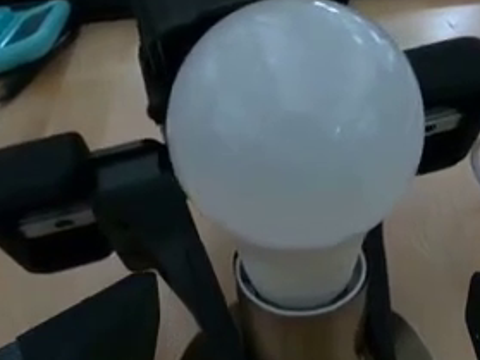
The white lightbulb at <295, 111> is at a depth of 10.2cm.
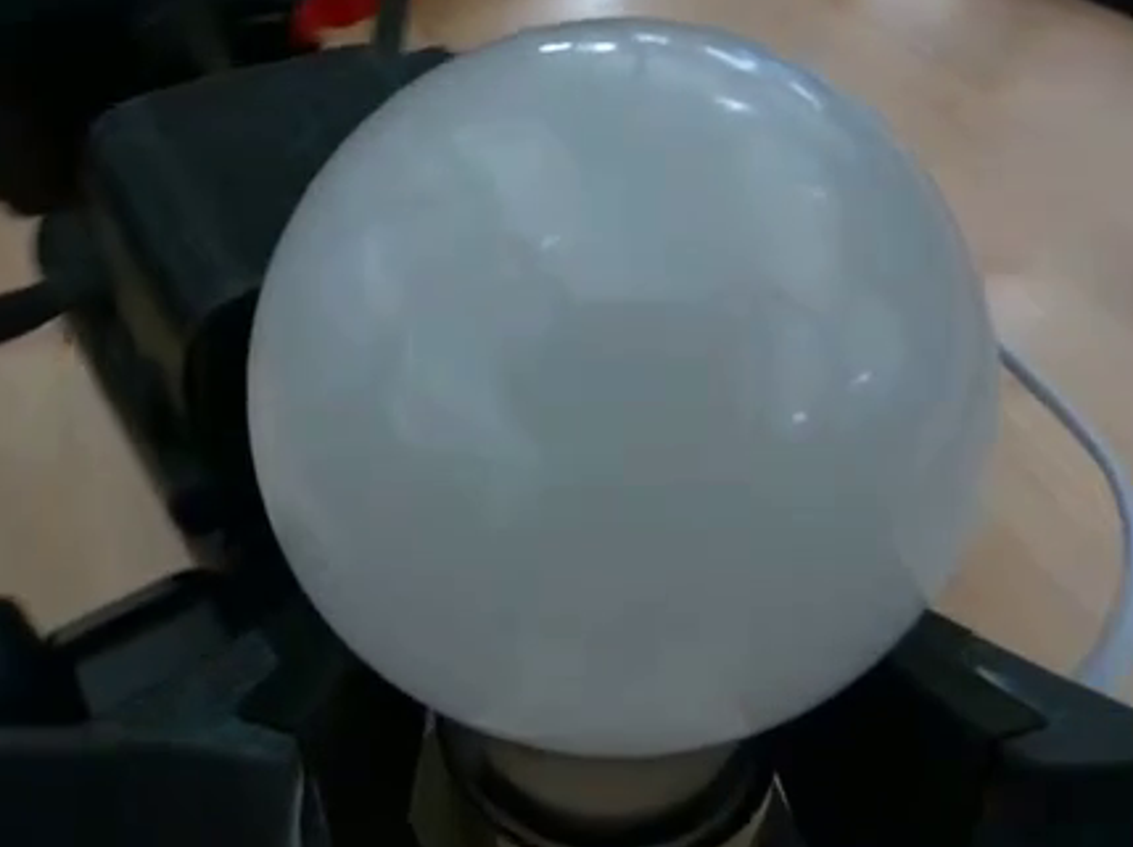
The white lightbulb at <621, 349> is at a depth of 5.7cm.
